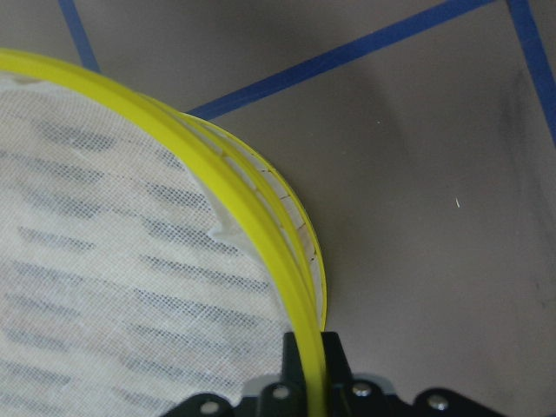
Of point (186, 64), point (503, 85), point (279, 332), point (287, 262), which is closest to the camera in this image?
point (287, 262)

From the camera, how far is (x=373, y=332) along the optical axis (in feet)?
0.785

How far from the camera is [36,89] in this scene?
0.143 meters

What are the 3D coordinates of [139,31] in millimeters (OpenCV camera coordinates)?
(-89, -107, 247)

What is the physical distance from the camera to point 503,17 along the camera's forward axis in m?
0.214

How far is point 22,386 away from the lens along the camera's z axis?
6.78 inches

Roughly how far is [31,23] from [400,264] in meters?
0.278

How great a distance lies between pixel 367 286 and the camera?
0.780ft

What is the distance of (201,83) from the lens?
0.244 m

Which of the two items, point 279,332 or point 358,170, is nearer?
point 279,332

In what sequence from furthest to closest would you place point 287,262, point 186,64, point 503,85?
point 186,64
point 503,85
point 287,262

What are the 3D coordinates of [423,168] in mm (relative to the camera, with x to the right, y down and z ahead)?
(79, -21, 227)

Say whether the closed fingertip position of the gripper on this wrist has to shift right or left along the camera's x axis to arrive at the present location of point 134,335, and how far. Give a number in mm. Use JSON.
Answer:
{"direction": "left", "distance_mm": 72}

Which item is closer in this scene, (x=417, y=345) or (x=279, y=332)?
(x=279, y=332)

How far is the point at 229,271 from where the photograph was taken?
15.5 centimetres

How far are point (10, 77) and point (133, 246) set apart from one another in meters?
0.074

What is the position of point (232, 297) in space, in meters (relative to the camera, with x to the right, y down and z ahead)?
(-0.020, 0.036, 0.157)

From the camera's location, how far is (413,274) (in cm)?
23.3

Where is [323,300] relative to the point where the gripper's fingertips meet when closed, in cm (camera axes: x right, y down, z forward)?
(1.2, -0.6, 6.8)

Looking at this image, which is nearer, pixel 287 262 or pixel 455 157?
pixel 287 262

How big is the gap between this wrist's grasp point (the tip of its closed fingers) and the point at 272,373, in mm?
16

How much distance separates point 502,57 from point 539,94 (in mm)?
28

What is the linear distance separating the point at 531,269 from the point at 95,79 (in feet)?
0.757

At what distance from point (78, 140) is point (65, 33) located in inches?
5.85

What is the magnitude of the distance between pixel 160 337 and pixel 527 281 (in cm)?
19.6

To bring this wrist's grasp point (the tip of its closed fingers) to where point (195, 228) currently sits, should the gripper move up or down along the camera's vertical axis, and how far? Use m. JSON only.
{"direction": "up", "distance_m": 0.051}

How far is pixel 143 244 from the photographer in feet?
0.525
